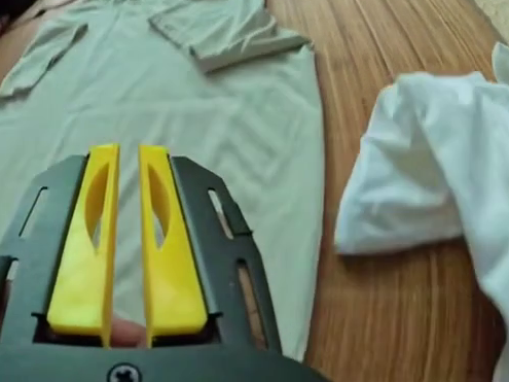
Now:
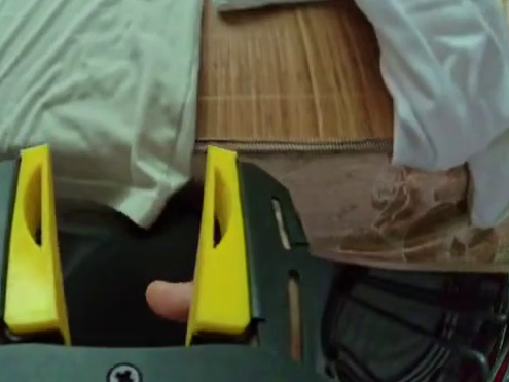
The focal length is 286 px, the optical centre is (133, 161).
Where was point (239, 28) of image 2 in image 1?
[361, 283]
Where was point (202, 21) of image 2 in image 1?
[318, 267]
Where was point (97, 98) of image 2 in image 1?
hidden
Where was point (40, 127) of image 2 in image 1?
hidden
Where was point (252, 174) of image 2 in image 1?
moved
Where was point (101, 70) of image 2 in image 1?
hidden
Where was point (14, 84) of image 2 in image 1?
hidden
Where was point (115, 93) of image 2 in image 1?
hidden
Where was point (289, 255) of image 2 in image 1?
on the gripper
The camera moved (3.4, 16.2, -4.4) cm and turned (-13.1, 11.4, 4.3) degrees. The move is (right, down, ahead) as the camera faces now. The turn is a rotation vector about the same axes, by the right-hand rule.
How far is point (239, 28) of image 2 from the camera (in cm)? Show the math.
Same point in image 1: (361, 283)
Lens distortion: too large to triangulate
Depth by eye ≈ 24.8 cm
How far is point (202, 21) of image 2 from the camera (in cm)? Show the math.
Same point in image 1: (318, 267)
Lens distortion: too large to triangulate
Depth by eye ≈ 26.4 cm
